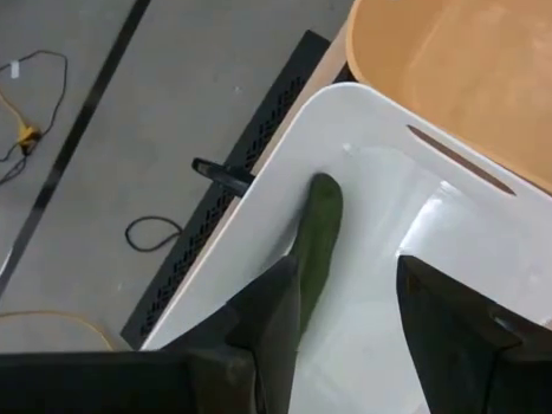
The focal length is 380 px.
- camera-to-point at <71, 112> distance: 1.619 m.
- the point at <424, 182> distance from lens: 0.224 m.
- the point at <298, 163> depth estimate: 0.200 m.
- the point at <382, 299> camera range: 0.230 m.
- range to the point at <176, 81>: 1.387 m.
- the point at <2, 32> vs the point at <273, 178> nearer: The point at <273, 178>.
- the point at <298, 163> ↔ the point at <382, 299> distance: 0.101 m.
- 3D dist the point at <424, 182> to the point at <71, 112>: 1.704 m.
